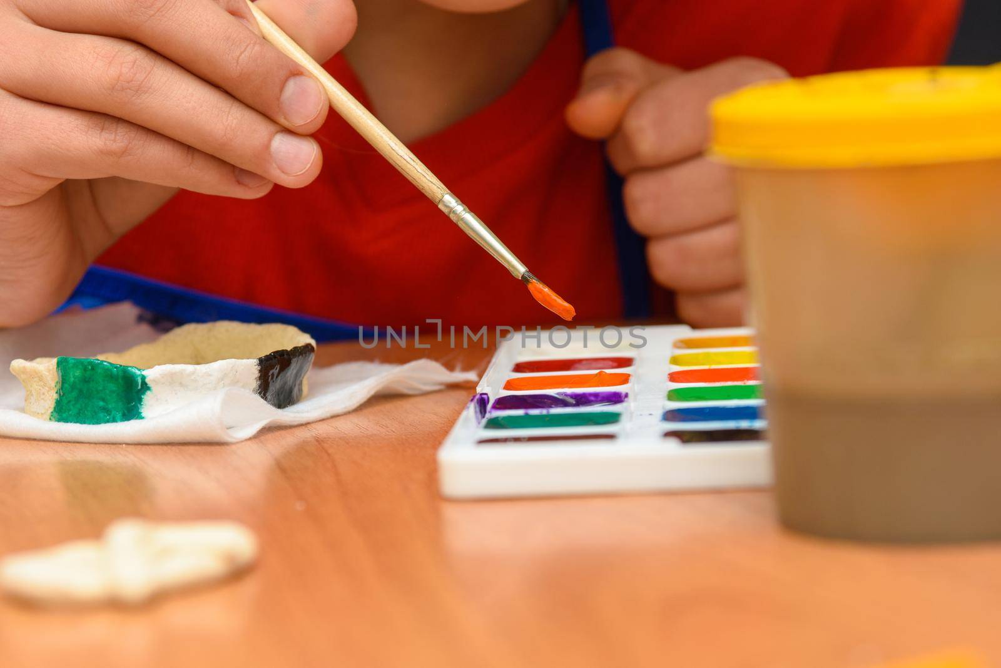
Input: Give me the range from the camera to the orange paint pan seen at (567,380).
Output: about 48cm
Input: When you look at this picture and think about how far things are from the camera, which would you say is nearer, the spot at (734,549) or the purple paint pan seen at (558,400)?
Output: the spot at (734,549)
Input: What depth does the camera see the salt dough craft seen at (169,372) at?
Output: about 46cm
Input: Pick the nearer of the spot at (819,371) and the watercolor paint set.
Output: the spot at (819,371)
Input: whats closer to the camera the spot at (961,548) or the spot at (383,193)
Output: the spot at (961,548)
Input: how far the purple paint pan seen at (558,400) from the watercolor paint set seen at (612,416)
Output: about 3cm
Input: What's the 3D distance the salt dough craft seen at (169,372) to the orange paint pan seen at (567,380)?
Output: about 12cm
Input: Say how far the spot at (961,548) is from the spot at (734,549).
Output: about 5cm
